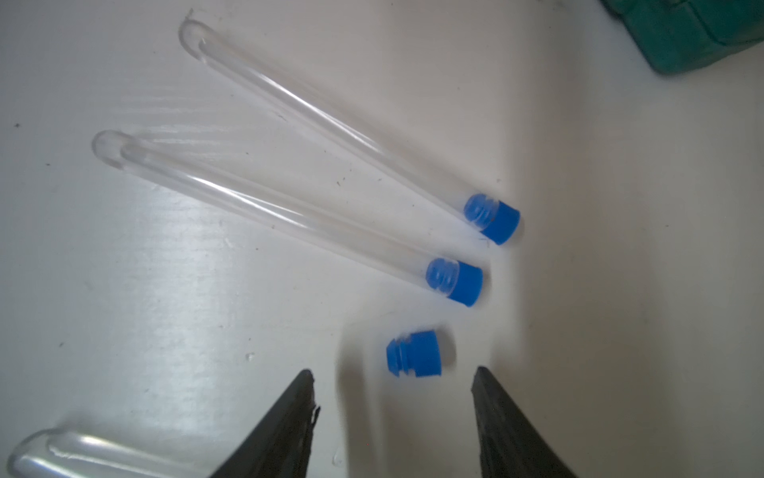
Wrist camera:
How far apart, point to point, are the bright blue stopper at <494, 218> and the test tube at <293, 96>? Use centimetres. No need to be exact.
10 cm.
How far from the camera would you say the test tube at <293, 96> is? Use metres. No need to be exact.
0.12 m.
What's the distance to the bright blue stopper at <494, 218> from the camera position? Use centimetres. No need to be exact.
12 cm.
